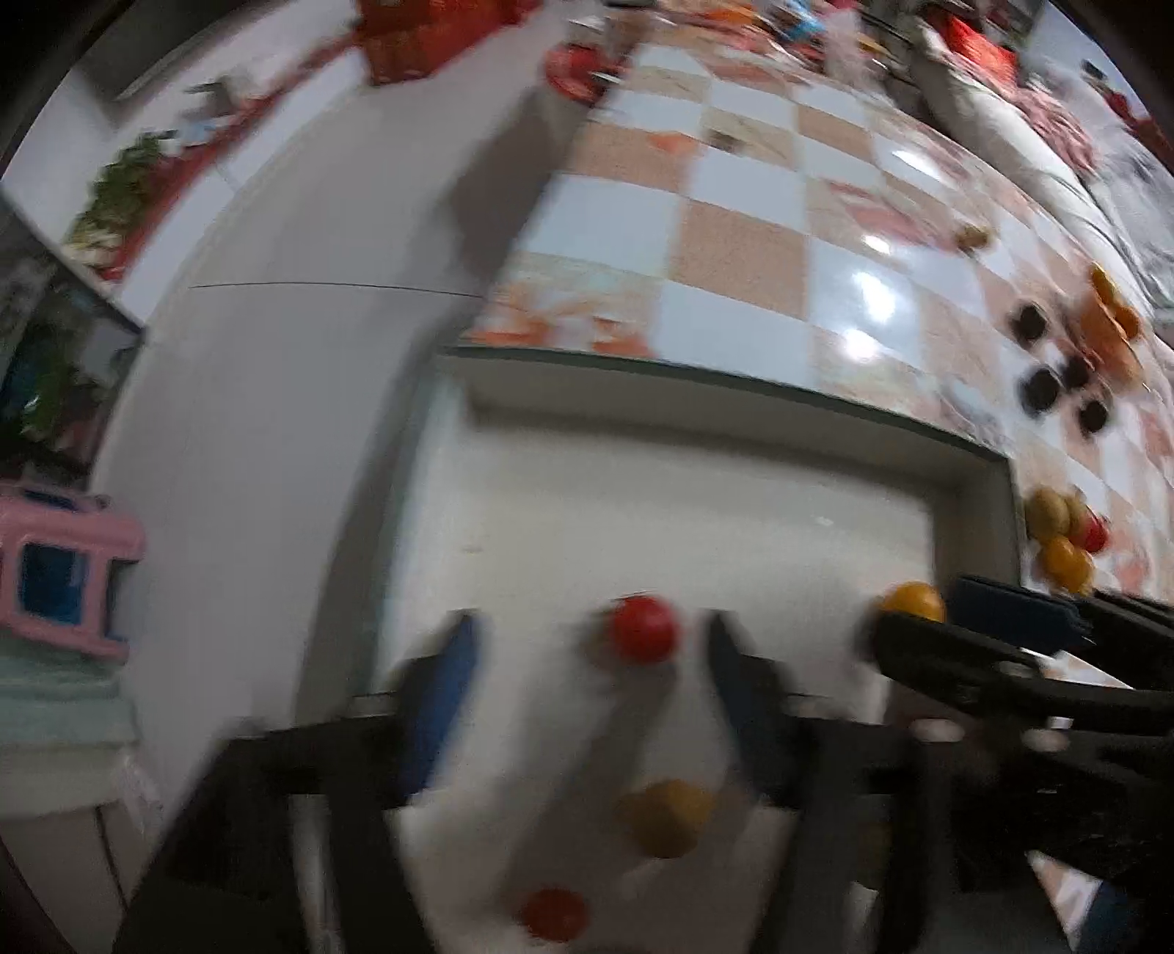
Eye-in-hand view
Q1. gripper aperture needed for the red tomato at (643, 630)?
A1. Maybe 2.3 cm.

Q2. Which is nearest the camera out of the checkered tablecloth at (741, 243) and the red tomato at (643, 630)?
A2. It's the red tomato.

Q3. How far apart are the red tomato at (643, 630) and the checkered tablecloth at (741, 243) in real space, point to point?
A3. Straight line: 17.8 cm.

